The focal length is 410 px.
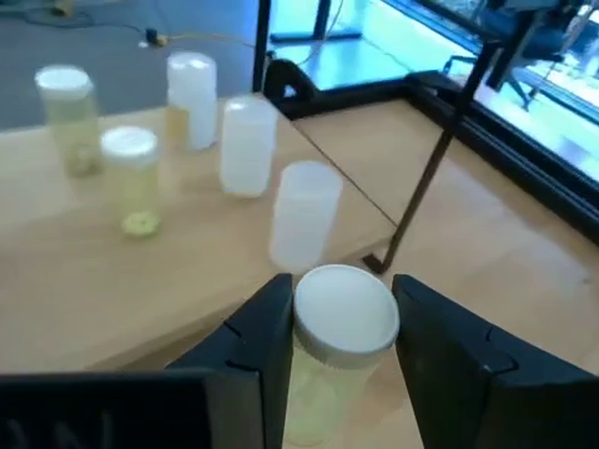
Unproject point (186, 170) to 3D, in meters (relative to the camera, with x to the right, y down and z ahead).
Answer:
(-0.079, -0.038, 0.286)

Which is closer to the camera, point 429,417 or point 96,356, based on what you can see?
point 429,417

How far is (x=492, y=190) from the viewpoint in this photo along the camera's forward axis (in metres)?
0.418

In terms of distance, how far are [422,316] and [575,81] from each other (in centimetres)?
320.6

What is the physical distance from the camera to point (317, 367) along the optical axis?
0.313 feet

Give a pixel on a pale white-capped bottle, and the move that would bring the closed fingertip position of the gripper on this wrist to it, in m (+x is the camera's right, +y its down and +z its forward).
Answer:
(340,327), offset (-0.003, 0.004, -0.017)

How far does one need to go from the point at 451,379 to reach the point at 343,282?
0.039 metres

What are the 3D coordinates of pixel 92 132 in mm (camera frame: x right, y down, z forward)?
(-133, -59, 262)

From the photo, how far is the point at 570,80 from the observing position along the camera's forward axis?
2.591 meters

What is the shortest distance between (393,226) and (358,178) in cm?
11.6

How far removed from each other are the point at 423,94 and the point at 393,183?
184 mm

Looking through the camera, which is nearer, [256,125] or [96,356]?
[96,356]

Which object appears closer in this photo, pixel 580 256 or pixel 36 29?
pixel 580 256

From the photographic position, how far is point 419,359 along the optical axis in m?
0.084

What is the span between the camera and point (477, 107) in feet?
1.663

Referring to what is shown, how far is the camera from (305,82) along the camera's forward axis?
44.0cm

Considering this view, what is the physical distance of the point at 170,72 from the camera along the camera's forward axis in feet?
0.885

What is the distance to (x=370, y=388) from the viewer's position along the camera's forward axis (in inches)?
9.68
